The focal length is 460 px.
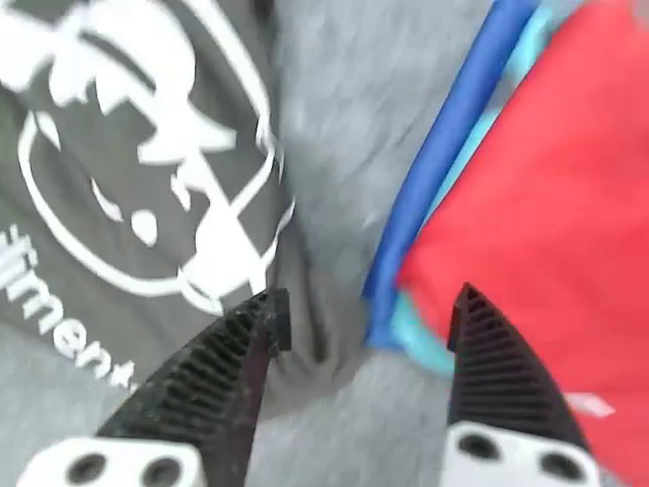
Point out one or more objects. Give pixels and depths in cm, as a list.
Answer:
- olive shirt (132, 172): 20.1 cm

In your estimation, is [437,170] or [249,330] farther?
[437,170]

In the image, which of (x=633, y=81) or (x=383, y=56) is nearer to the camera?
(x=633, y=81)

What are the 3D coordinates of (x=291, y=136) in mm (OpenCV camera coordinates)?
(-12, -46, 207)

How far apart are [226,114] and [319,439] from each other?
0.17 m

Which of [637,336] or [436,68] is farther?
[436,68]

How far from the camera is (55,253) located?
0.21 meters

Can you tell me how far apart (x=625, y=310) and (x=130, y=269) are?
0.21 metres

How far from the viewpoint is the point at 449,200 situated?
0.576 feet

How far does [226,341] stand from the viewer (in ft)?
0.35

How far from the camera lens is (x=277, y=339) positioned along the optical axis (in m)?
0.12

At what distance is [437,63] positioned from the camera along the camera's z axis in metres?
0.21

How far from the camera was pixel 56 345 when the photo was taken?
21.9 cm

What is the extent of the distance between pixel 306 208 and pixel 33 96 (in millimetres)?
124

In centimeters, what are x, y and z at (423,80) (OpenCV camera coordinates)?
(4.7, -7.1, 20.8)

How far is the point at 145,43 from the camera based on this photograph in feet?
0.63

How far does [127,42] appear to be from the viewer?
0.19 m

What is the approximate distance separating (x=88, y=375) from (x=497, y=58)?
23.7cm
